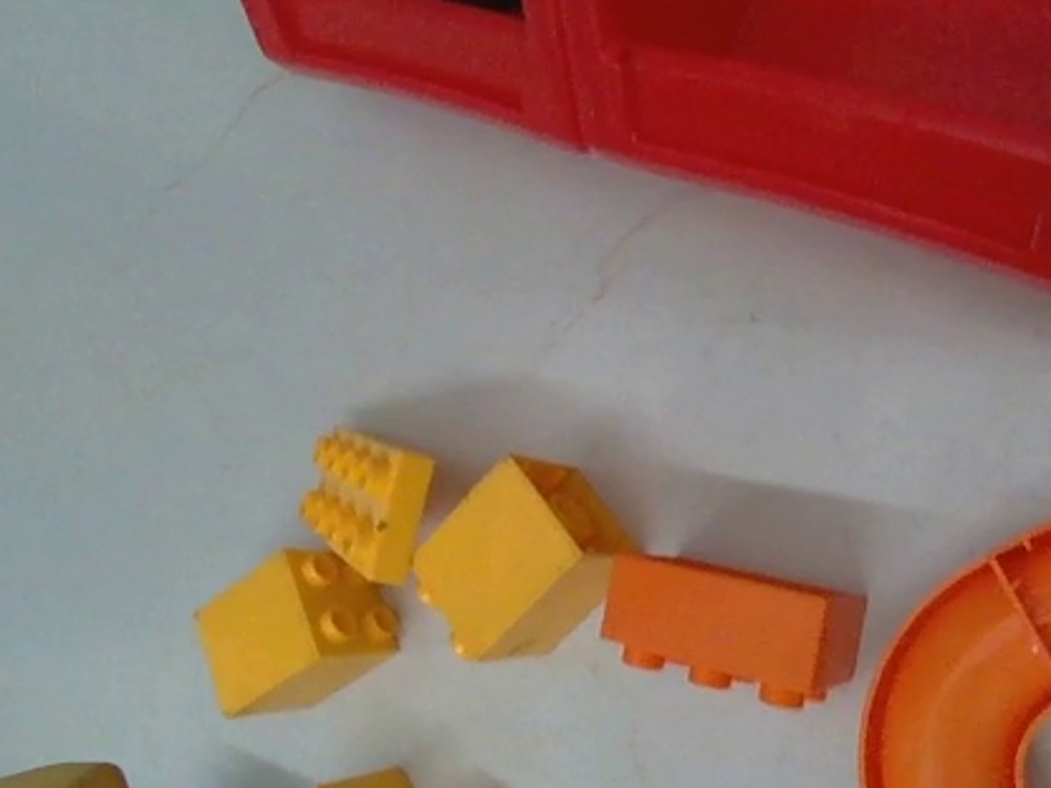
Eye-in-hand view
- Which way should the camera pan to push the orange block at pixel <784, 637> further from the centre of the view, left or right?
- left
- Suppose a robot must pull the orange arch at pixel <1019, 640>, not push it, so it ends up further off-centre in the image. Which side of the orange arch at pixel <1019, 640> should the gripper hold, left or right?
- right
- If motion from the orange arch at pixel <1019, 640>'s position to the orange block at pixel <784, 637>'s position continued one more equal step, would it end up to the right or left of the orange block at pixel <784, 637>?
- left
